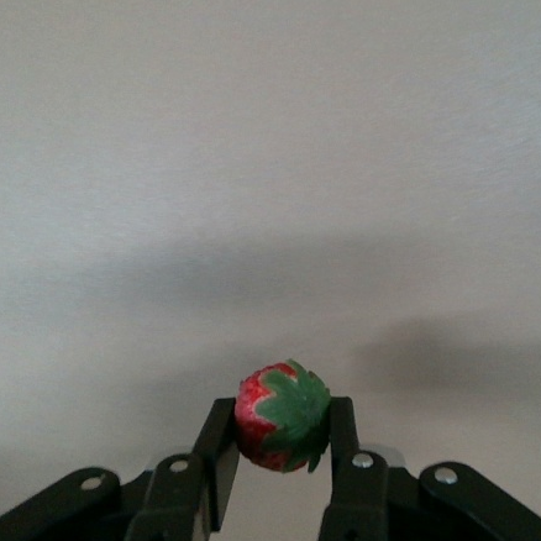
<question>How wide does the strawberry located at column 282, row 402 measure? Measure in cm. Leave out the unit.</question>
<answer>2.7</answer>
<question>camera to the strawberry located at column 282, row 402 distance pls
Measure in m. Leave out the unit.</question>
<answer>0.136</answer>
